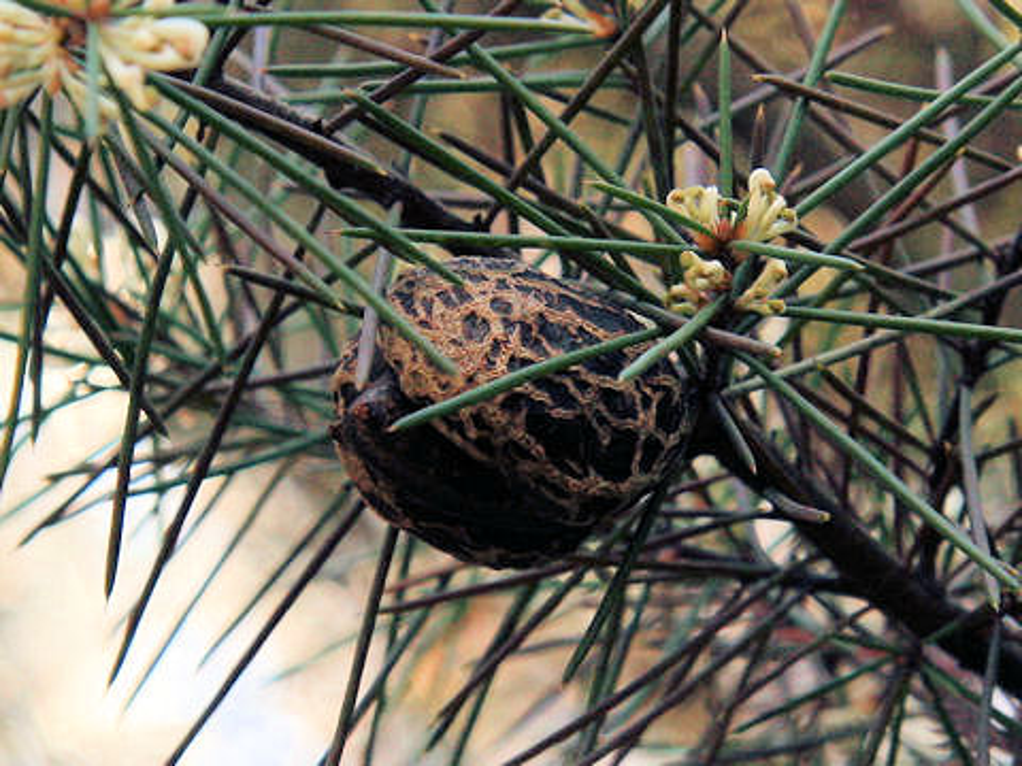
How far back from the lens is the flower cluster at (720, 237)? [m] The depth is 0.132 metres.
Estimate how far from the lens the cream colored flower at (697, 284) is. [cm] Its depth is about 13.2 centimetres.
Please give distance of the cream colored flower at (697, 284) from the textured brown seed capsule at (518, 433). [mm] About 18 millimetres.
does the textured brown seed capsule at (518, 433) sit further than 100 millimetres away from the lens yes
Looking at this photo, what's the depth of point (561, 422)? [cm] I'd say 13.9 centimetres.
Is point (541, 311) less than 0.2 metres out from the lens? yes
